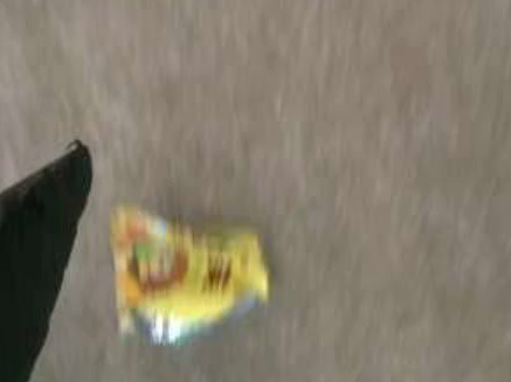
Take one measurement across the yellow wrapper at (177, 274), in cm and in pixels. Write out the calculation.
Actual size ≈ 9.3 cm
Edge pixels: (114, 274), (269, 274)
Size in pixels = 269 - 114 = 155 px
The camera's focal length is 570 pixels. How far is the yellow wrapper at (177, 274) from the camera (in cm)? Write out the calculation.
Depth = focal length × actual size / size in pixels = 570 × 9.3 / 155 = 34.2 cm
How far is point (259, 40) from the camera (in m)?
0.378
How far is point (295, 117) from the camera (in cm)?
36.2
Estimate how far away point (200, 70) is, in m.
0.385
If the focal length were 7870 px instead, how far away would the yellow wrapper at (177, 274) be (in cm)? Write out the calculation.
Depth = focal length × actual size / size in pixels = 7870 × 9.3 / 155 = 472.2 cm
